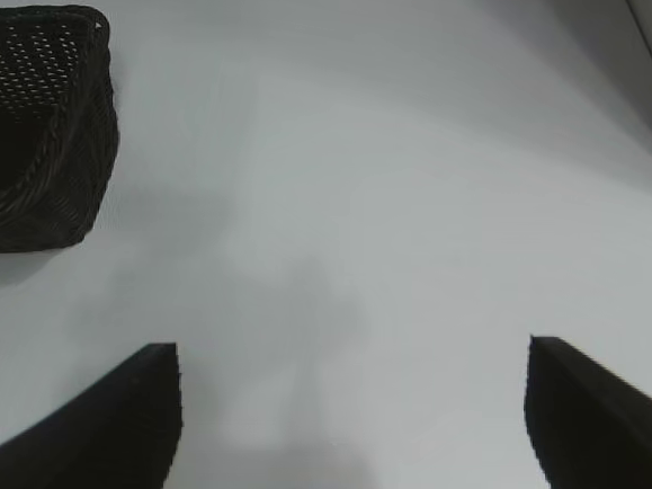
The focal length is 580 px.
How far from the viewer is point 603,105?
48.5cm

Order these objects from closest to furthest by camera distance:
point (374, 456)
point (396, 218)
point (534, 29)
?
point (374, 456)
point (396, 218)
point (534, 29)

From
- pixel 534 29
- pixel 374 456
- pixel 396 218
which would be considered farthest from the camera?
pixel 534 29

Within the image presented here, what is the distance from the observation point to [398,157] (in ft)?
1.52

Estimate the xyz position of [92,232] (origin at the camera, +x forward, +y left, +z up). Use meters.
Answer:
(0.437, 0.173, 0.009)

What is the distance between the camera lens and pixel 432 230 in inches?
16.38

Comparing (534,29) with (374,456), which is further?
(534,29)

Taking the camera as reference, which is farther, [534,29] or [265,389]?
[534,29]

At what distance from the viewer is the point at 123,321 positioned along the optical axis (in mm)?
389

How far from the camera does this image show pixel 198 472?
326 millimetres

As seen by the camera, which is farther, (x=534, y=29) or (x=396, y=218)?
(x=534, y=29)

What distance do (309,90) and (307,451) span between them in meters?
0.32

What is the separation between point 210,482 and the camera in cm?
32.2

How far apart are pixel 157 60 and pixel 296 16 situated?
0.486 feet

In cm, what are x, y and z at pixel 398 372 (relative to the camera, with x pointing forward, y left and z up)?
(35.2, -4.4, -7.8)

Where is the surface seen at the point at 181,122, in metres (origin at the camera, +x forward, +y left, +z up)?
(0.503, 0.124, 0.106)

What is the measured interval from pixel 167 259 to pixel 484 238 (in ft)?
0.74

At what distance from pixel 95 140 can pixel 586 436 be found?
42.1cm

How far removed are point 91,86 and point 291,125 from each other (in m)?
0.15

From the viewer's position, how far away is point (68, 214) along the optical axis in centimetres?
40.6

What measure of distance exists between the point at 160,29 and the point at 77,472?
1.935 ft

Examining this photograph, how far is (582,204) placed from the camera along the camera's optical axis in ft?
1.38

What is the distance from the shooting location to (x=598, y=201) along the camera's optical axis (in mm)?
422
